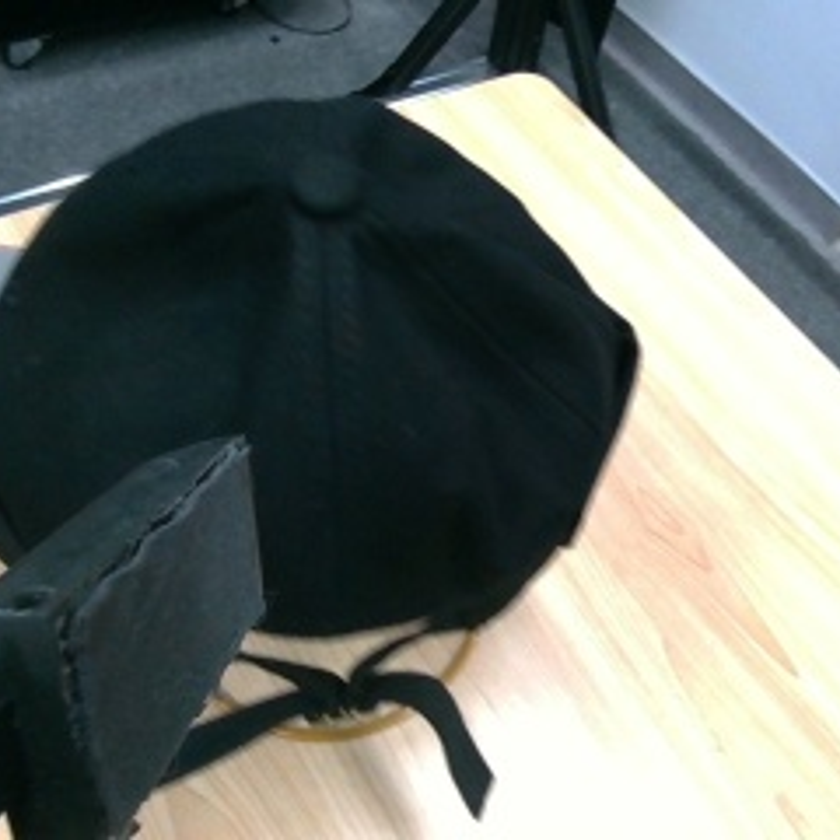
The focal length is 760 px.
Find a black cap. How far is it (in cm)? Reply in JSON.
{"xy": [292, 288], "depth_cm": 16.5}
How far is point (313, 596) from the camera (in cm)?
18.1
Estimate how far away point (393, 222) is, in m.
0.17
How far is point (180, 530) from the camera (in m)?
0.07
